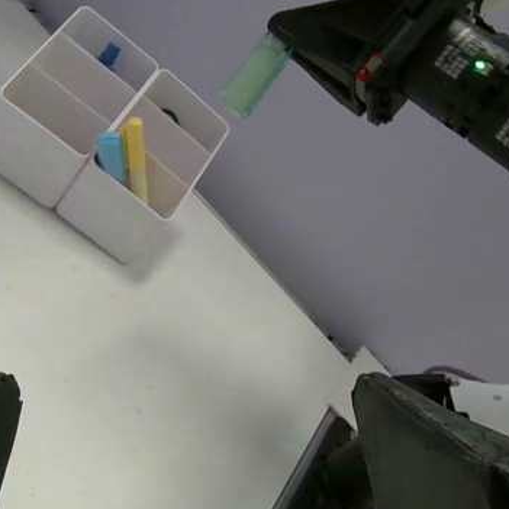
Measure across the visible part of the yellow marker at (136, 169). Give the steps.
Physical size ≈ 7.5 cm
Opposite edges: (131, 118), (139, 198)
Size in the image = √((139 − 131)² + (198 − 118)²) = 80 px
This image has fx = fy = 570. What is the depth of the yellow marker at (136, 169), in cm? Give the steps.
Depth = focal length × physical size ÷ size in the image = 570 × 7.5 ÷ 80 = 53.4 cm
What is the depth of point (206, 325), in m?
0.61
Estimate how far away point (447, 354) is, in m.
0.78
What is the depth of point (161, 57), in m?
0.81
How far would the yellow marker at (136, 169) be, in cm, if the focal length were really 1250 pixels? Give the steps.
Depth = focal length × physical size ÷ size in the image = 1250 × 7.5 ÷ 80 = 117.2 cm
